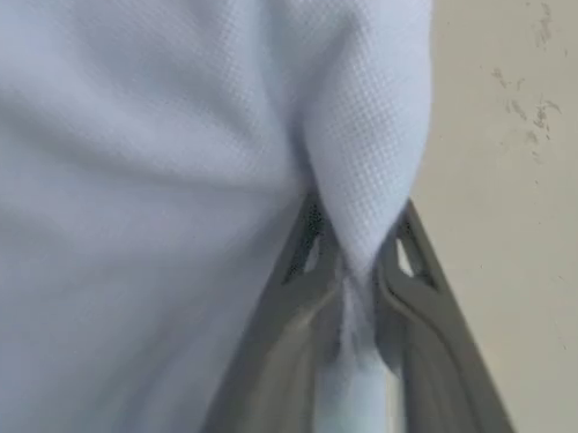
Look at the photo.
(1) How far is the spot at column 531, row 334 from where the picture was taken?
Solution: 95.5 centimeters or so.
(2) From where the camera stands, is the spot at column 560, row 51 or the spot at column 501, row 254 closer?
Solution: The nearer one is the spot at column 501, row 254.
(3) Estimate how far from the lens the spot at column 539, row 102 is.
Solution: Close to 102.9 centimeters.
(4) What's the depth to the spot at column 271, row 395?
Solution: About 6.8 centimeters.
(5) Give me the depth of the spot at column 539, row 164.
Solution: Roughly 101.2 centimeters.
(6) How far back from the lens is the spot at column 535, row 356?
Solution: Roughly 95.7 centimeters from the viewpoint.
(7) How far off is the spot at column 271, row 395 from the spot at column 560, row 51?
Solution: Somewhere around 121.0 centimeters.
